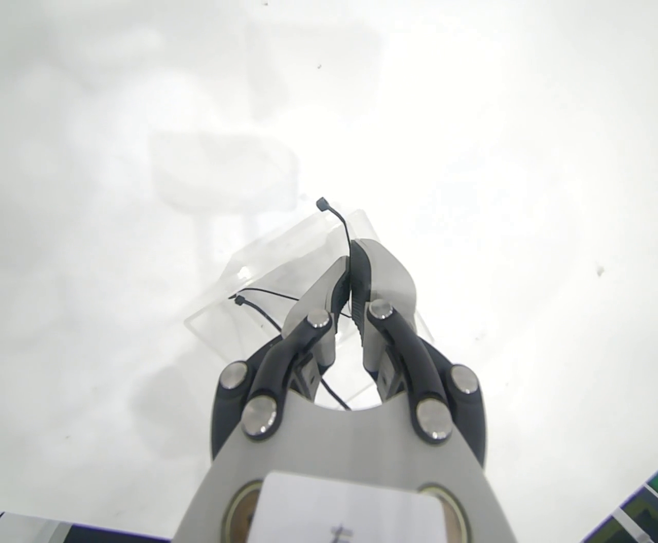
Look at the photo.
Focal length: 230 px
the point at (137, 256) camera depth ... 126 mm.
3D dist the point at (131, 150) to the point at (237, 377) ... 124 mm.
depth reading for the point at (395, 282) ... 99 mm.
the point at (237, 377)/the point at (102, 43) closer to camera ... The point at (237, 377).
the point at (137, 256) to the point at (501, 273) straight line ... 248 mm.
